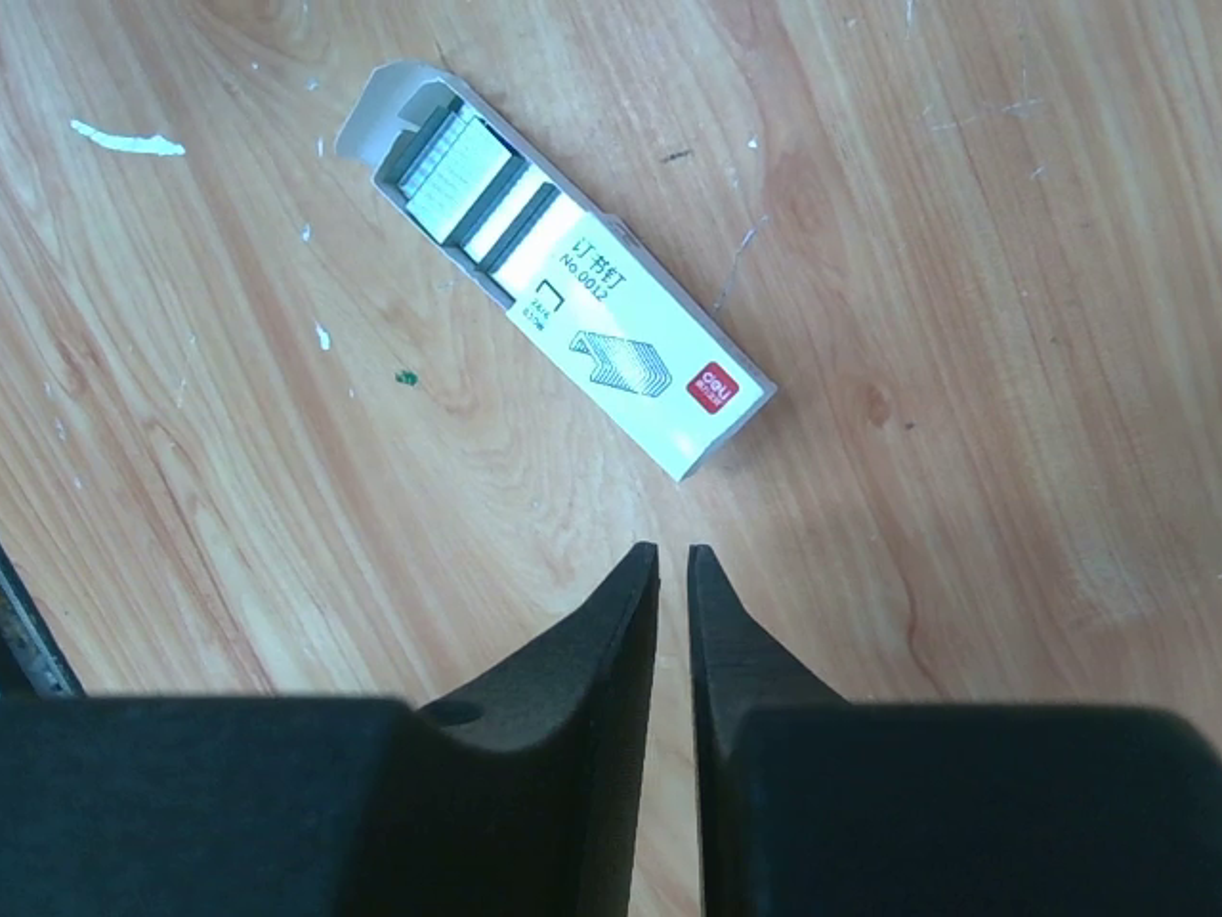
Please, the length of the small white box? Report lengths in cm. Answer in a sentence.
My estimate is 10.6 cm.
